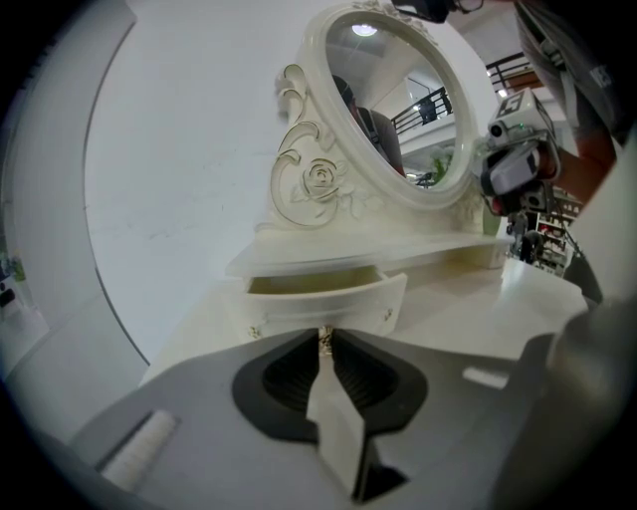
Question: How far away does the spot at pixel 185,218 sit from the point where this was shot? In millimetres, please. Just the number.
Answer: 254

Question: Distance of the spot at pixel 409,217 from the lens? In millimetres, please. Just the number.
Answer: 314

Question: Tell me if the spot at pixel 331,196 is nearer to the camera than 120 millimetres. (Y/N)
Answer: N

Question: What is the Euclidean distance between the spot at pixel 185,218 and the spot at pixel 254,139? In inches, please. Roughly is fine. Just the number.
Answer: 9

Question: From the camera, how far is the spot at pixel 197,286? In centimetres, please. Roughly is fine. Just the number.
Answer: 31

